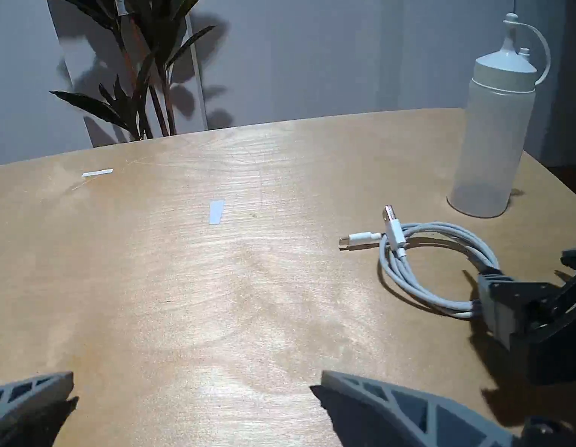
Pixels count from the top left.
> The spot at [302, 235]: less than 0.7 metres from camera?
yes
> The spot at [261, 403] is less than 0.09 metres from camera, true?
no
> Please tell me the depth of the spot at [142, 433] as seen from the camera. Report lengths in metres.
0.176
